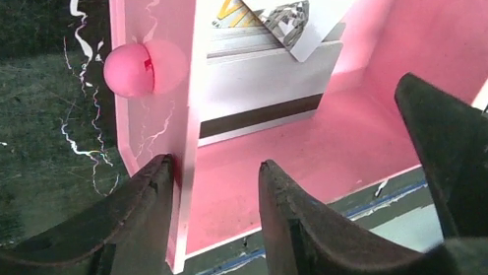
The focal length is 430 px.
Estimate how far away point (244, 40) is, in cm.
19.3
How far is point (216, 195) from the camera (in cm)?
19.9
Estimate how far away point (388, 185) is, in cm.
44.2
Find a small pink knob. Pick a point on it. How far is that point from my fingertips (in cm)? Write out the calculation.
Where the fingertips would meet: at (213, 164), depth ≈ 14.9 cm
Small pink knob: at (128, 65), depth ≈ 13.7 cm
Ahead = object depth − fingertip depth = 13.7 − 14.9 = -1.2 cm
Right of the fingertips ≈ -2.7 cm
Down from the fingertips ≈ -3.3 cm
Distance = √(ahead² + right² + down²) = √((-1.2)² + (-2.7)² + (-3.3)²) = 4.4 cm
